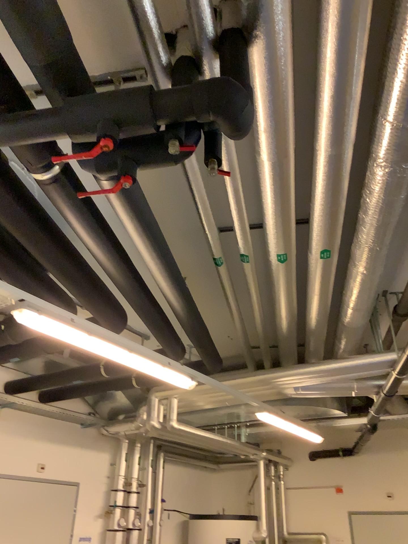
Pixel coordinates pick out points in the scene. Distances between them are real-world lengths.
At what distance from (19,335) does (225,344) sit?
73.7 inches

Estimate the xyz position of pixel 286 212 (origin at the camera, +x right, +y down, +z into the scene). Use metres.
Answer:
(0.47, -0.30, 2.54)

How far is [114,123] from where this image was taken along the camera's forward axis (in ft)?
4.53

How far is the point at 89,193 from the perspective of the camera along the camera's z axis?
188cm

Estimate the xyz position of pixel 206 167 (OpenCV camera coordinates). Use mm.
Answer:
(13, -429, 1973)

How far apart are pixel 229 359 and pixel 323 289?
4.34ft

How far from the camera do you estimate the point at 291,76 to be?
1782 millimetres

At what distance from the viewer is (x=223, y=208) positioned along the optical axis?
2.51 m

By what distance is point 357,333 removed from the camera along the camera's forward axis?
3.94 metres

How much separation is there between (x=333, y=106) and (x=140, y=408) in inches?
158

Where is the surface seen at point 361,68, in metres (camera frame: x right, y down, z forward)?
(0.59, -0.74, 1.69)

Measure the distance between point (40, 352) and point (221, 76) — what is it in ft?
9.31

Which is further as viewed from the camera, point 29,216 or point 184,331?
point 184,331

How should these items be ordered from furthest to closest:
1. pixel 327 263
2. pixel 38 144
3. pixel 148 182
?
pixel 327 263 → pixel 148 182 → pixel 38 144

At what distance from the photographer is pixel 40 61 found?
4.41 ft

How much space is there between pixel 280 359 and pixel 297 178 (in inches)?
99.9

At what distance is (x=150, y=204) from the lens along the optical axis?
107 inches

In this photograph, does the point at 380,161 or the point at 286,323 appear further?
the point at 286,323

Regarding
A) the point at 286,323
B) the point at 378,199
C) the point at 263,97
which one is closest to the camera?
the point at 263,97

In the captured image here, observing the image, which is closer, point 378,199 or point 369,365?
point 378,199

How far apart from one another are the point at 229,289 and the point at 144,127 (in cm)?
236

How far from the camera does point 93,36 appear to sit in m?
1.88

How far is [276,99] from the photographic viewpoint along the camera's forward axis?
1827mm
